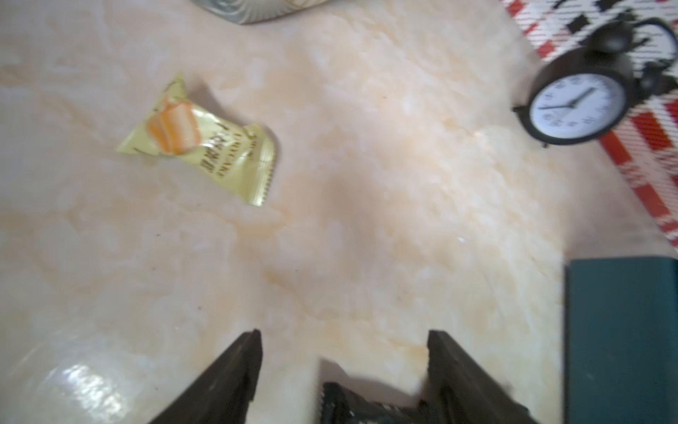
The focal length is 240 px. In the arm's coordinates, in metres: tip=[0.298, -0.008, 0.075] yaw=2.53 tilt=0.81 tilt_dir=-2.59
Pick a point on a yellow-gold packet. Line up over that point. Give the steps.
Yellow-gold packet: pixel (182, 131)
Spot straight below the gripper: (302, 318)
Gap right in the image ≈ -0.075 m
Gap up in the image ≈ 0.095 m
Image right, in the arm's axes = (cos(yaw), sin(yaw)) = (cos(2.53), sin(2.53)) = (-0.819, 0.574)
Image up, in the arm's axes = (-sin(yaw), cos(yaw)) = (-0.574, -0.819)
Move = gap right × image right + gap up × image up = -0.075 × (-0.819, 0.574) + 0.095 × (-0.574, -0.819) = (0.007, -0.121) m
New position = tip + move = (0.298, -0.008) + (0.007, -0.121) = (0.305, -0.129) m
Length of the move = √(0.007² + (-0.121)²) = 0.121 m
Already lined up (within 0.02 m)? 0.121 ≥ 0.02, so no
